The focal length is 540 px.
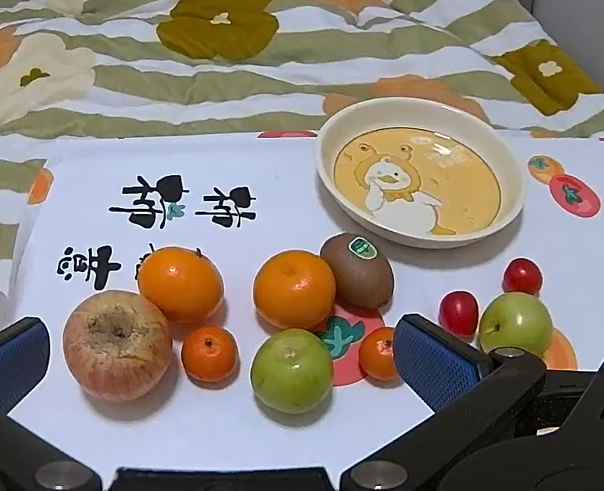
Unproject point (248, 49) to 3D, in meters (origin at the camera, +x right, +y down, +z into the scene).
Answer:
(-0.098, -0.383, 0.995)

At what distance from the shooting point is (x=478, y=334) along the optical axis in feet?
1.264

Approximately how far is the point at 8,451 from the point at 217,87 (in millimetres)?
923

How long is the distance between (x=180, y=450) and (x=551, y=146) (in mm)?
499

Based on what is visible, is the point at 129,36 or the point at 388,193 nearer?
the point at 388,193

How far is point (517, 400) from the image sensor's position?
0.086 metres

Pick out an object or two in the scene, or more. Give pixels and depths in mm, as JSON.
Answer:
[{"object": "striped flowered quilt", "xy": [158, 59], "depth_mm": 982}, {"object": "white printed cloth", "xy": [279, 427], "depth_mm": 342}, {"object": "kiwi", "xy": [356, 270], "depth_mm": 390}, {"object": "reddish apple", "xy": [117, 344], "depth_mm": 309}, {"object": "empty cream duck plate", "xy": [510, 171], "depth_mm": 487}]

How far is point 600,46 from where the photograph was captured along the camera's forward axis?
1.177m

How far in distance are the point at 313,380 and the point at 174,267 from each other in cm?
12.3

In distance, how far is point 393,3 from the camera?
3.989 feet

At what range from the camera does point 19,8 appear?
46.26 inches

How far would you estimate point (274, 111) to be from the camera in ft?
2.857

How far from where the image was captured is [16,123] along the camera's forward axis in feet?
2.788

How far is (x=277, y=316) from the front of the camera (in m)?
0.372

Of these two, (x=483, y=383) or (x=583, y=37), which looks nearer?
(x=483, y=383)

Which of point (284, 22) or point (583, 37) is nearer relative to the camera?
point (284, 22)

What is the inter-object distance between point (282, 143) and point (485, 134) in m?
0.211

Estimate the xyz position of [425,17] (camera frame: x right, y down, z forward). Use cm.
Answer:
(30.9, -52.9, 116.8)
